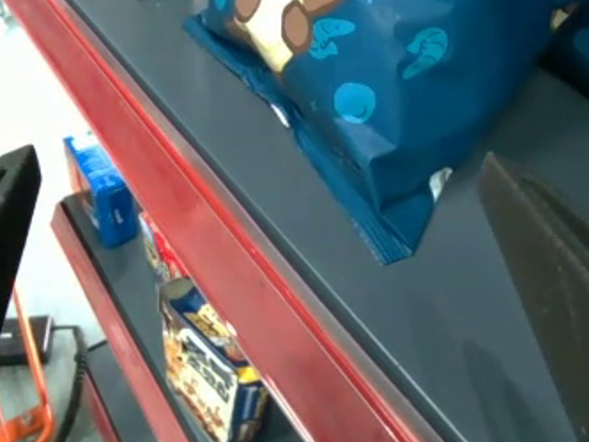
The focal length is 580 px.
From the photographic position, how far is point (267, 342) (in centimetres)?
25.9

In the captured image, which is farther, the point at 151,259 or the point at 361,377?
the point at 151,259

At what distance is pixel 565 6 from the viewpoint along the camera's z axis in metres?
0.275

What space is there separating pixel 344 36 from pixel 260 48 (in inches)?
2.15

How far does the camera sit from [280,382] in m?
0.256

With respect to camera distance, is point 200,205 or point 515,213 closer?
point 515,213

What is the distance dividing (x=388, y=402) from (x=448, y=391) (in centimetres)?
2.2

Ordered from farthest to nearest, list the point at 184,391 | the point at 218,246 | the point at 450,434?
the point at 184,391 → the point at 218,246 → the point at 450,434

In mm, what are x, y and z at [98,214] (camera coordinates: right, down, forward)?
(-247, -8, 709)

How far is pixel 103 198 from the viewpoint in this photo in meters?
0.701

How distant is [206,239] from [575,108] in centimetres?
21.8

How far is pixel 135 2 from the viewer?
1.267 feet

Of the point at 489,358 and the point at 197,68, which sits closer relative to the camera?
the point at 489,358

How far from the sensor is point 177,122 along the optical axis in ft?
1.004

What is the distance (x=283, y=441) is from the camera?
593 mm

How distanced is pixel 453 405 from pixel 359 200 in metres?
0.097

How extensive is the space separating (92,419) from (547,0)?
3.033ft

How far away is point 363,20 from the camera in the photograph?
24.8cm

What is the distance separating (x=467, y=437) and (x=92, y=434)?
2.927 feet

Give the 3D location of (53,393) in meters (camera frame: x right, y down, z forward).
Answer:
(-0.416, 0.299, 0.981)

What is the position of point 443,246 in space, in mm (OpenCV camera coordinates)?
(64, 11, 263)

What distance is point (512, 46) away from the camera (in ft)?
0.878

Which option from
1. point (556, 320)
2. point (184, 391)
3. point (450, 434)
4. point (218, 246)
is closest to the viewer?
point (556, 320)
